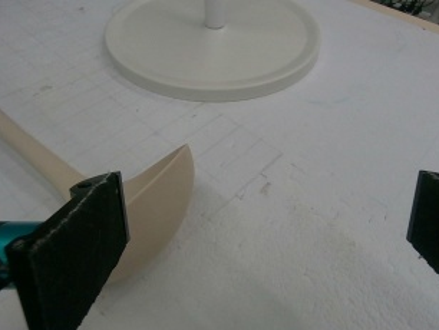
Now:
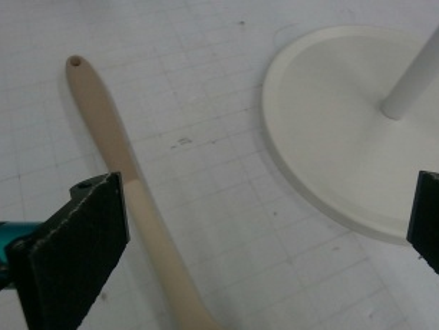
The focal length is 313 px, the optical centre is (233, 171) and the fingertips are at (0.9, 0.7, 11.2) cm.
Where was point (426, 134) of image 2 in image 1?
[245, 31]
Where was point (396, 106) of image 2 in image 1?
[213, 17]
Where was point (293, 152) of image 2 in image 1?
[140, 65]
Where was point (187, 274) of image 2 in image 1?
[66, 165]
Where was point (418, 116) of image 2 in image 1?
[235, 22]
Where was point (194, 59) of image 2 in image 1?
[42, 38]
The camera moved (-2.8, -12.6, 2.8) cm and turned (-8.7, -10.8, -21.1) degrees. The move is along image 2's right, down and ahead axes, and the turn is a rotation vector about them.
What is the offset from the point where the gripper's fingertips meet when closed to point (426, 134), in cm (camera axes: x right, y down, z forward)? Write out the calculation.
Same point in image 1: (245, 31)
Lens distortion: small
Without the rotation = (245, 31) rotated by (8.7, 10.8, 21.1) degrees = (374, -10)
Parallax in y = -10 - 134 = -144 px
Pixels from centre = -10 - 171 = -181 px
Depth = (focal length · move down - pixels from centre · move ahead) / parallax = (313 · (-12.6) - (-181) · 2.8) / (-144) = (-3943.8 - (-506.8)) / (-144) = -3437 / (-144) = 23.9 cm
Right of the camera ≈ 14.9 cm
Down from the camera ≈ -2.9 cm
From the fingertips = (right, down, depth) - fingertips = (14.9, -2.9, 23.9) - (0.9, 0.7, 11.2) = (14.0, -3.6, 12.7) cm
Is that point where the fingertips would close? no
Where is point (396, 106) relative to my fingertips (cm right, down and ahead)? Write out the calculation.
Same point in image 1: (213, 17)
Lens distortion: small
Without the rotation = (213, 17) rotated by (8.7, 10.8, 21.1) degrees = (345, -36)
Parallax in y = -36 - 106 = -142 px
Pixels from centre = -36 - 171 = -207 px
Depth = (focal length · move down - pixels from centre · move ahead) / parallax = (313 · (-12.6) - (-207) · 2.8) / (-142) = (-3943.8 - (-579.6)) / (-142) = -3364.2 / (-142) = 23.7 cm
Right of the camera ≈ 12.5 cm
Down from the camera ≈ -5.0 cm
From the fingertips = (right, down, depth) - fingertips = (12.5, -5.0, 23.7) - (0.9, 0.7, 11.2) = (11.6, -5.7, 12.5) cm
Is that point where the fingertips would close? no
